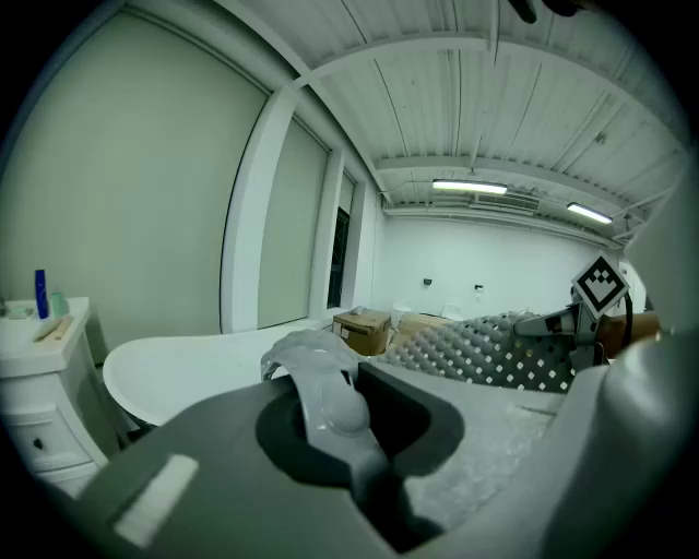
Query: please estimate depth for pixel x=233, y=344
A) 0.86 m
B) 0.56 m
Result: A) 0.86 m
Query: Which is further into the scene, pixel x=421, y=304 or pixel x=488, y=213?
A) pixel x=488, y=213
B) pixel x=421, y=304
Result: B) pixel x=421, y=304
Query: What is the Euclidean distance between pixel x=307, y=202 and pixel x=390, y=131?
A) 1.30 m
B) 3.19 m
C) 2.04 m
Result: A) 1.30 m
Query: Work out how far pixel x=390, y=131 is from the camera's viewpoint.
A) 0.32 m
B) 0.69 m
C) 1.49 m
D) 3.22 m
Result: C) 1.49 m
Query: the depth at pixel x=234, y=269?
A) 0.90 m
B) 0.59 m
Result: A) 0.90 m
Query: the depth at pixel x=307, y=202?
A) 2.80 m
B) 0.87 m
C) 1.56 m
D) 5.03 m
Result: C) 1.56 m
